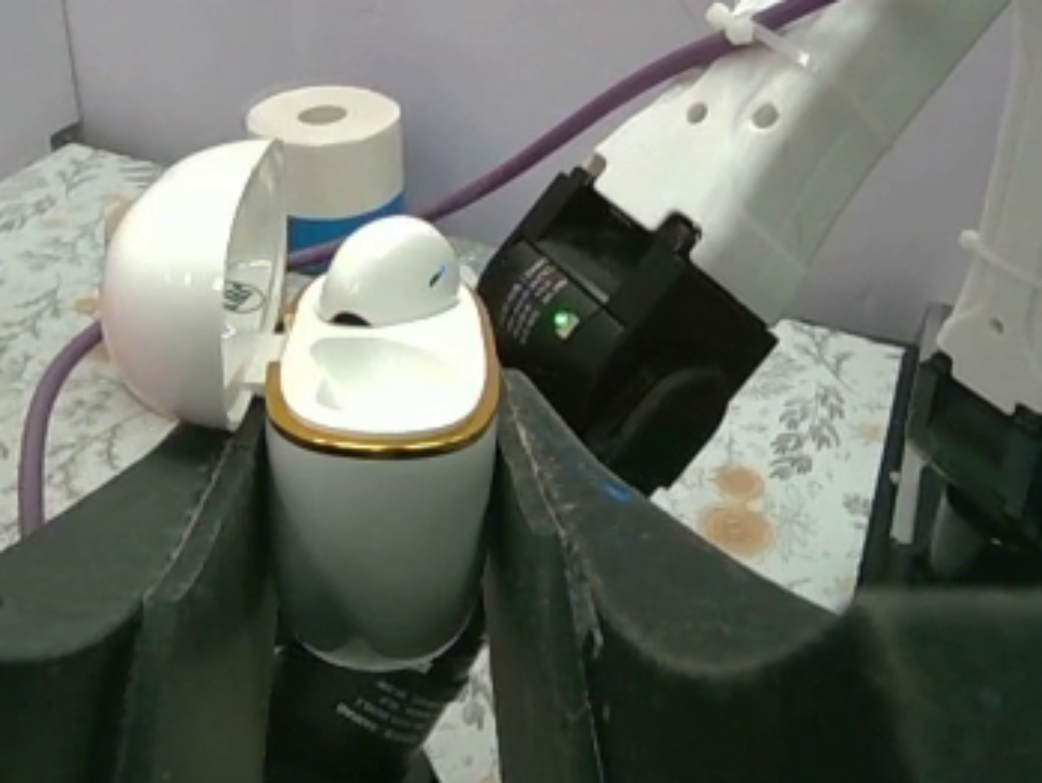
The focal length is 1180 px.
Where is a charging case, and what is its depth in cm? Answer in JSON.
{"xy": [380, 482], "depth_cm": 10.4}
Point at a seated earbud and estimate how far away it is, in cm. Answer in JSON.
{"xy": [392, 270], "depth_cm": 13.0}
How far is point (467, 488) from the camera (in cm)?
10.9
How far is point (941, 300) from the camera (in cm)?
82.0
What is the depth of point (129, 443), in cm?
68.1
